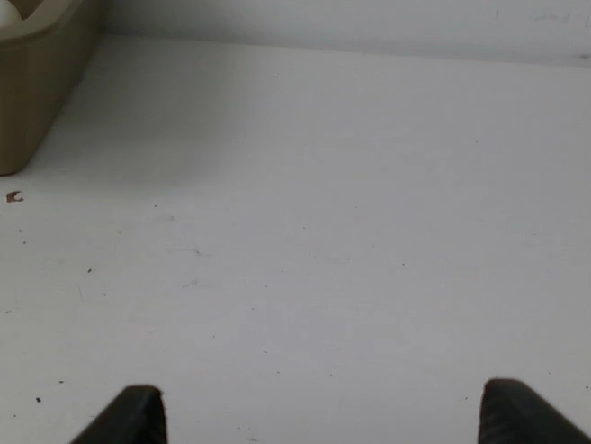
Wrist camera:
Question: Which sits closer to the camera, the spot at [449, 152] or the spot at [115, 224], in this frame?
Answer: The spot at [115, 224].

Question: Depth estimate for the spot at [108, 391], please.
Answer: Approximately 0.315 m.

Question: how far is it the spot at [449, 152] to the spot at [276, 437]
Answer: Approximately 0.234 m.

